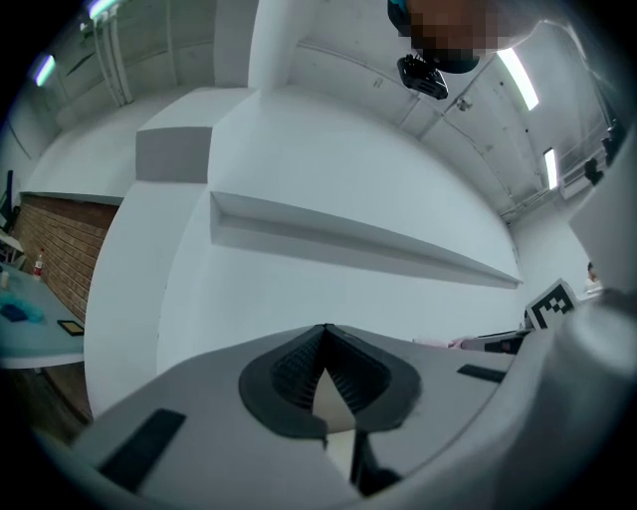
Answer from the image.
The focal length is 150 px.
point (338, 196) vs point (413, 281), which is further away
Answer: point (413, 281)
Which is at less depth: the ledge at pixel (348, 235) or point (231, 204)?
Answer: point (231, 204)
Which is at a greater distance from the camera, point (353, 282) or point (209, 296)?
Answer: point (353, 282)
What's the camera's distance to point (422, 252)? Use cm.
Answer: 81.8
